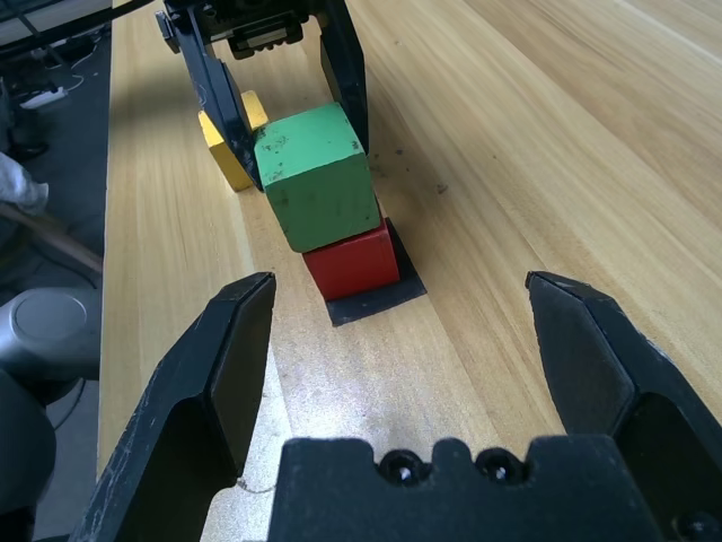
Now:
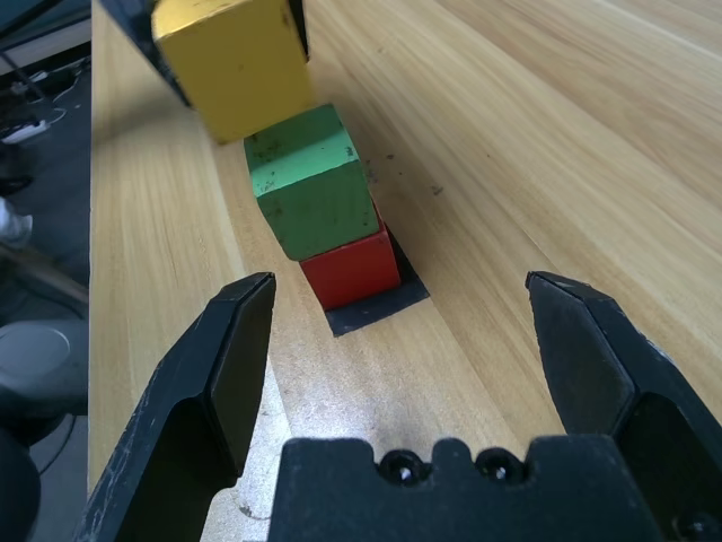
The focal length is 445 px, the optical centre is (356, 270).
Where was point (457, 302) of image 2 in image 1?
[452, 300]
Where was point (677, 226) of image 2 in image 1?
[672, 239]
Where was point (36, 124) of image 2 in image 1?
[54, 91]
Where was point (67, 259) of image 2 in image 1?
[81, 227]
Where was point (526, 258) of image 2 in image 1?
[522, 261]
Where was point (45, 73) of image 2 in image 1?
[64, 39]
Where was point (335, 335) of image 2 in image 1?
[334, 325]
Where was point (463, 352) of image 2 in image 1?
[454, 349]
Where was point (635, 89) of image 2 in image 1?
[646, 97]
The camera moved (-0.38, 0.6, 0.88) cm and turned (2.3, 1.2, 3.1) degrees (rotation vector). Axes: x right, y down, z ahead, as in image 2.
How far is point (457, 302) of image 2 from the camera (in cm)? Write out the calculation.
In image 1: (452, 300)
Lens distortion: small
Without the rotation = (452, 300) rotated by (-2.3, -1.2, -3.1) degrees = (445, 313)
Shift in x = 445 − 457 = -12 px
Pixels from centre = 445 − 356 = 89 px
Depth = (focal length × move right − pixels from centre × move ahead) / shift = (445 × (-0.38) − 89 × 0.88) / (-12) = (-169.1 − 78.32) / (-12) = -247.42 / (-12) = 20.6 cm
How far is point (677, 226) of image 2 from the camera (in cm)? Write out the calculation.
In image 1: (672, 239)
Lens distortion: small
Without the rotation = (672, 239) rotated by (-2.3, -1.2, -3.1) degrees = (656, 241)
Shift in x = 656 − 677 = -21 px
Pixels from centre = 656 − 356 = 300 px
Depth = (focal length × move right − pixels from centre × move ahead) / shift = (445 × (-0.38) − 300 × 0.88) / (-21) = (-169.1 − 264) / (-21) = -433.1 / (-21) = 20.6 cm
